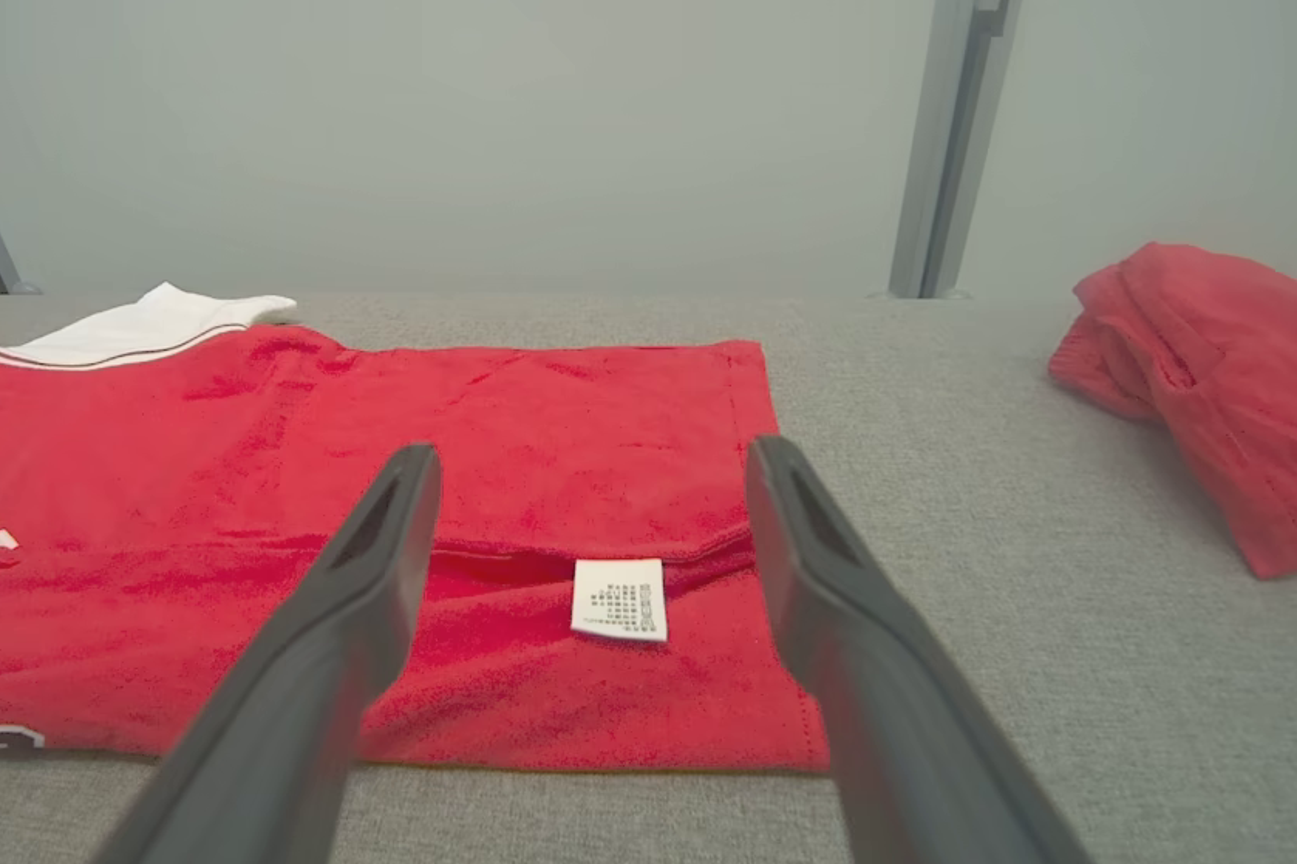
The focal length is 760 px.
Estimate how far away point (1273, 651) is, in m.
0.220
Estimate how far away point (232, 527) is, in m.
0.269
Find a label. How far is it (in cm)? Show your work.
Location: (619, 600)
Opposite edges: (572, 600), (663, 600)
Size in the image = 663 − 572 = 91 px
Real size ≈ 2.6 cm
Depth = focal length × real size ÷ size in the image = 760 × 2.6 ÷ 91 = 21.7 cm
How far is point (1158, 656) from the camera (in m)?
0.219
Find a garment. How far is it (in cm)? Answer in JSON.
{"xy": [289, 504], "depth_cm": 27.9}
